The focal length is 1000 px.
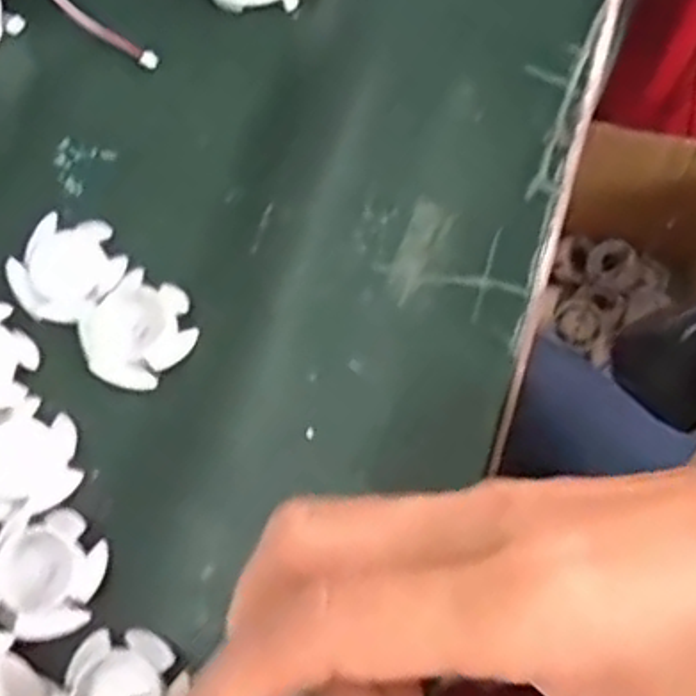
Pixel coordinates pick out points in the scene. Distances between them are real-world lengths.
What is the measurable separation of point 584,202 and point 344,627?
0.89 m

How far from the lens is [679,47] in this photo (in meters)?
0.93

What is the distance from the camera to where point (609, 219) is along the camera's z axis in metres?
1.06

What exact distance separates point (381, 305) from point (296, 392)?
1.78 inches

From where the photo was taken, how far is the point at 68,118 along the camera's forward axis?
406 mm

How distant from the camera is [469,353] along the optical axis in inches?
14.16

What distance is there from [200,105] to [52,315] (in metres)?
0.10

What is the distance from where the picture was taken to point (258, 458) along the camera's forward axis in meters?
0.35

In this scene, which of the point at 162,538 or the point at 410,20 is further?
the point at 410,20

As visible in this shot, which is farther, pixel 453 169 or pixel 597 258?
pixel 597 258

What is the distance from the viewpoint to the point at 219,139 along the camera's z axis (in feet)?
1.29

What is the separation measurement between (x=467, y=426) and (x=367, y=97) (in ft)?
0.46

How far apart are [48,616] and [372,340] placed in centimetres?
14.4

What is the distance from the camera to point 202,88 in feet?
1.31

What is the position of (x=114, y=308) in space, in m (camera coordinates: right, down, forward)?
(-0.086, -0.015, 0.368)

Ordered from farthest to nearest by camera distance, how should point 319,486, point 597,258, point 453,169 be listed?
point 597,258, point 453,169, point 319,486

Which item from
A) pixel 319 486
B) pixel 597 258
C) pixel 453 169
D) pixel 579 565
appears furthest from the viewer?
pixel 597 258

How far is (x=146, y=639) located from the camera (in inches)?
12.86

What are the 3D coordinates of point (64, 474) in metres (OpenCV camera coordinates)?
(-0.100, 0.044, 0.356)

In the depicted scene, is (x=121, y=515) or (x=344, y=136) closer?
(x=121, y=515)

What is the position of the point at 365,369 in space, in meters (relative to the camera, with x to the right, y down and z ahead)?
(0.006, 0.007, 0.362)

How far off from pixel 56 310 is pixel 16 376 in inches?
1.09

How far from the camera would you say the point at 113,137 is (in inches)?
15.77
